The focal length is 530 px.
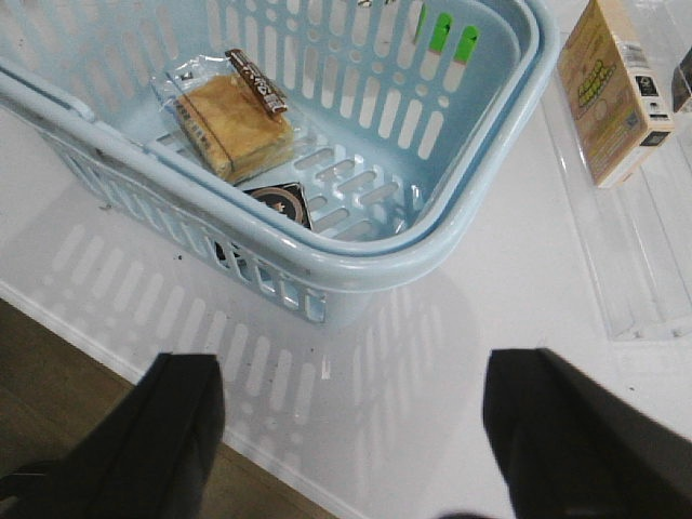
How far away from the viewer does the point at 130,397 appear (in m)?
0.095

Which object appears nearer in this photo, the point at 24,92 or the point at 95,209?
the point at 24,92

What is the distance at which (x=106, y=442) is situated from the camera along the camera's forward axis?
0.084 metres

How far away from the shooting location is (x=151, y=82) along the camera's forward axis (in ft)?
1.510

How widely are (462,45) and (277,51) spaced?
6.45 inches

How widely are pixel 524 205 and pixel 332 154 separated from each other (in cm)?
17.5

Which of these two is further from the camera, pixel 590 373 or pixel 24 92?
pixel 590 373

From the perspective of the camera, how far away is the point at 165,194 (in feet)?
0.785

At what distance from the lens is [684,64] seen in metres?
0.434

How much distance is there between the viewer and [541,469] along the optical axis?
0.263 ft

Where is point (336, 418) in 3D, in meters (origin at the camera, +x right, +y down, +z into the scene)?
(-0.004, 0.120, 0.374)

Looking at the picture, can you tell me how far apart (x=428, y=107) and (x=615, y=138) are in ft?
0.551

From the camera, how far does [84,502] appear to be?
0.239 ft

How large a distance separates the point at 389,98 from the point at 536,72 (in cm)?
16.4

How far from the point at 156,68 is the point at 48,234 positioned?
0.536ft

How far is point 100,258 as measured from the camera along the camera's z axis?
0.410 metres

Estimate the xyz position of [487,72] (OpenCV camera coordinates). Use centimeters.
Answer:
(9.3, -11.2, 34.6)

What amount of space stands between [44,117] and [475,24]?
25.1cm

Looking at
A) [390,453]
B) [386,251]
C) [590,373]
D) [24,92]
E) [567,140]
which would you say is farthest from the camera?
[567,140]

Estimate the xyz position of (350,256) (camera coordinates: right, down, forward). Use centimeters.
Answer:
(0.3, 0.4, 22.2)

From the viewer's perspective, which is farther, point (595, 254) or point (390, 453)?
point (595, 254)

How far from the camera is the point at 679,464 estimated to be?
71 millimetres

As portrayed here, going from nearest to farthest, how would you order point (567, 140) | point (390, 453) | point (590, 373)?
1. point (390, 453)
2. point (590, 373)
3. point (567, 140)
